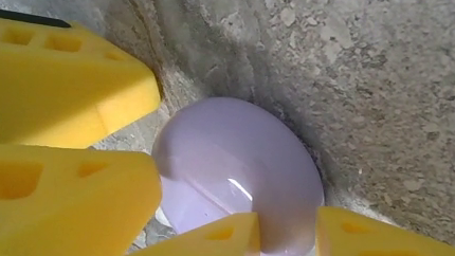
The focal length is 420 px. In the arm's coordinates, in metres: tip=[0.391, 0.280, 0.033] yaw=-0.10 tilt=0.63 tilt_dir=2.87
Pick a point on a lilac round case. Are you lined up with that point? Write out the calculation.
Lilac round case: at (229, 160)
Going straight down, the gripper lands at: (287, 227)
Gap right in the image ≈ -0.014 m
Gap up in the image ≈ 0.014 m
Image right, in the arm's axes = (cos(yaw), sin(yaw)) = (cos(-0.10), sin(-0.10)) = (0.995, -0.100)
Image up, in the arm's axes = (-sin(yaw), cos(yaw)) = (0.100, 0.995)
Move = gap right × image right + gap up × image up = -0.014 × (0.995, -0.100) + 0.014 × (0.100, 0.995) = (-0.013, 0.015) m
New position = tip + move = (0.391, 0.280) + (-0.013, 0.015) = (0.378, 0.295) m
Length of the move = √((-0.013)² + 0.015²) = 0.01985 m
Lined up (within 0.02 m)? 0.01985 < 0.02, so yes
